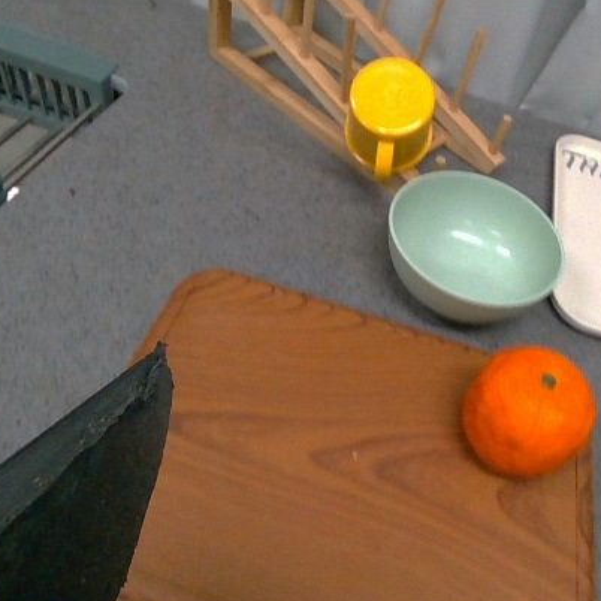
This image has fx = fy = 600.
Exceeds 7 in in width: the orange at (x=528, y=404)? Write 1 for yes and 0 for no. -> 0
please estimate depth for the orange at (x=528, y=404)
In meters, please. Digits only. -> 0.329
